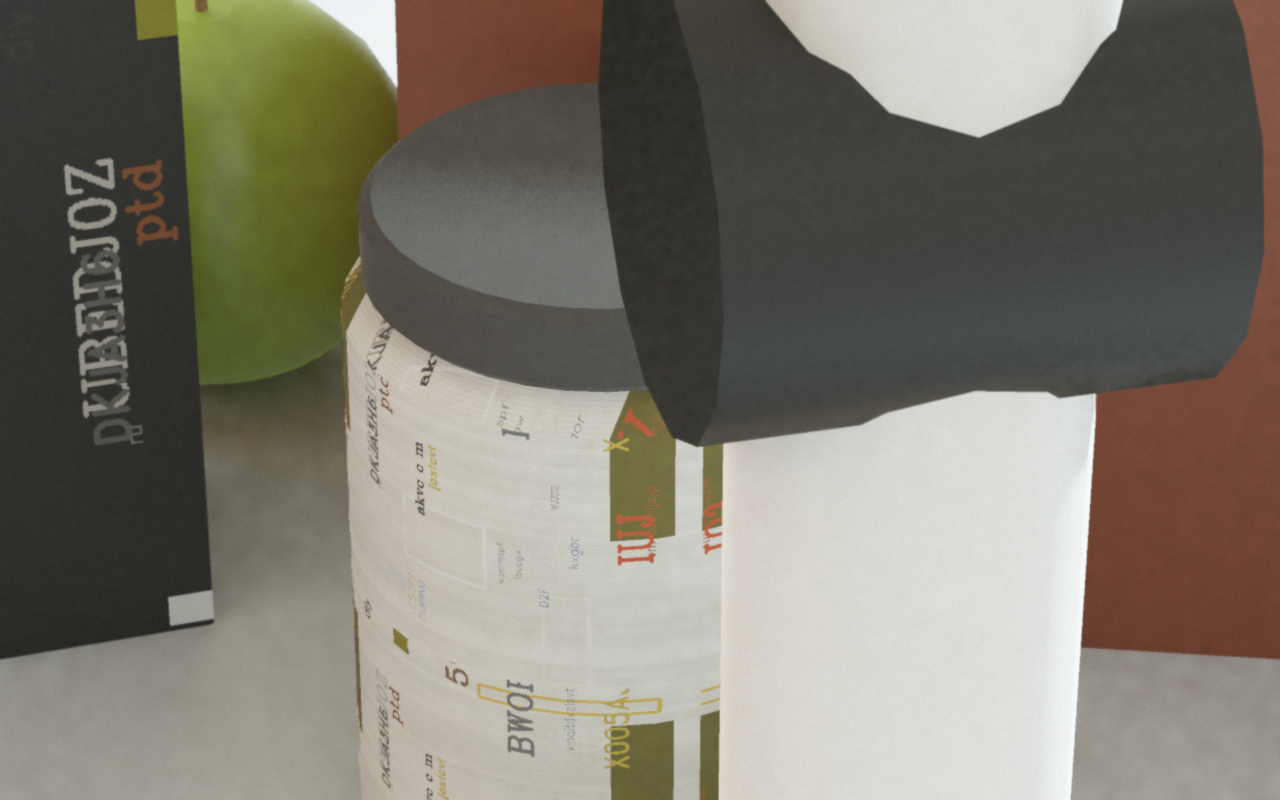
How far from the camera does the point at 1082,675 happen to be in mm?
795

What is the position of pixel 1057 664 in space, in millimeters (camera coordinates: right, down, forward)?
(55, 35, 574)

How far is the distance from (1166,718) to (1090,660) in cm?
2.2

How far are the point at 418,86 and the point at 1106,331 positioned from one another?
0.807 feet

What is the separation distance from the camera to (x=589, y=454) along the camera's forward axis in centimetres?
67.2

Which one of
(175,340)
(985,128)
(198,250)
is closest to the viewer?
(985,128)

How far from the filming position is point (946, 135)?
51.8 centimetres

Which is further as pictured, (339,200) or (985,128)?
(339,200)

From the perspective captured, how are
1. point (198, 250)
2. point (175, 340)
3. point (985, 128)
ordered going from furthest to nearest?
point (198, 250), point (175, 340), point (985, 128)

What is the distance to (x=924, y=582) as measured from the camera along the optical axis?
554 mm

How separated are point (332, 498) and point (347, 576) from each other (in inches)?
1.07

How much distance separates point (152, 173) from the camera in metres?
0.755

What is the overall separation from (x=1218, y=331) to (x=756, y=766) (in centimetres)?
9.1

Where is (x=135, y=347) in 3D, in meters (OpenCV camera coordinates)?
(-0.089, -0.009, 0.772)

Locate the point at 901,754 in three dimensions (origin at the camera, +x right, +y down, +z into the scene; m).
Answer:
(0.034, 0.046, 0.568)

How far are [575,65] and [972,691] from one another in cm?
21.5

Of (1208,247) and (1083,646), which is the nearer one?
(1208,247)

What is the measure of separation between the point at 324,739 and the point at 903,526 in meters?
0.249

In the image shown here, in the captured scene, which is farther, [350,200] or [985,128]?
[350,200]

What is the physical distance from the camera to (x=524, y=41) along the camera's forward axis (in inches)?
29.47

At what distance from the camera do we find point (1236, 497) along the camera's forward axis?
782mm

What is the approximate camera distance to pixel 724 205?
0.512 metres

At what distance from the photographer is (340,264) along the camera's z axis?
847 mm
